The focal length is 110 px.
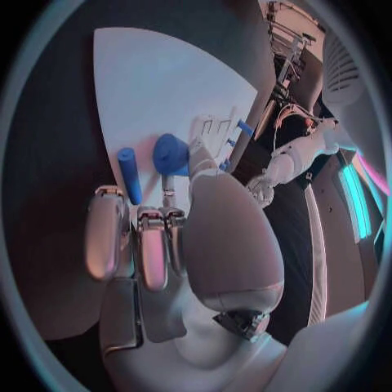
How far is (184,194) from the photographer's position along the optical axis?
0.798ft

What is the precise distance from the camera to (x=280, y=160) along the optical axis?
31.4 cm

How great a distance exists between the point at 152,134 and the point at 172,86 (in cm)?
4.2

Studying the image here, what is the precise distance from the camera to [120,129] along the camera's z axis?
6.8cm

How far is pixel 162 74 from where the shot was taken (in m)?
0.07

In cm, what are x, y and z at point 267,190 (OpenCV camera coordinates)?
(27.1, -1.5, 35.0)

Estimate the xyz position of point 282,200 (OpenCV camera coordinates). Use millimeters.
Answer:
(1335, 56, 1343)

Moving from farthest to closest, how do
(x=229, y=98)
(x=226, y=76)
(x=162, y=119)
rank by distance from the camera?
(x=229, y=98) → (x=226, y=76) → (x=162, y=119)

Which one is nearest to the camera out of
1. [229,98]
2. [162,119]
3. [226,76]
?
[162,119]

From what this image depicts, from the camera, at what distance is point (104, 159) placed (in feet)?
0.24

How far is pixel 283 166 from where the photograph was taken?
0.30 meters

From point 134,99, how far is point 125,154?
3.5 cm

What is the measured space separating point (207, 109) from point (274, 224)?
138.7 cm

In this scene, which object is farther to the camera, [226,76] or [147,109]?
[226,76]

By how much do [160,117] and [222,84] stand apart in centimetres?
10.8

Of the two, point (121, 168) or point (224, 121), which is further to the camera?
point (224, 121)

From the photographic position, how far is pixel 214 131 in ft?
0.52

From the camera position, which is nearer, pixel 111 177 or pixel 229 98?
pixel 111 177

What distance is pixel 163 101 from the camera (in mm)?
84

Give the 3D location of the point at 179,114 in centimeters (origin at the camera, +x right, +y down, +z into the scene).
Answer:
(-1.6, -7.1, 10.7)

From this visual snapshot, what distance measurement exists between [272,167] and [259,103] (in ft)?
0.72

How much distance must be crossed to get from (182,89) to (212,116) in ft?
0.26

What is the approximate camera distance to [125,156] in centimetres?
7.3
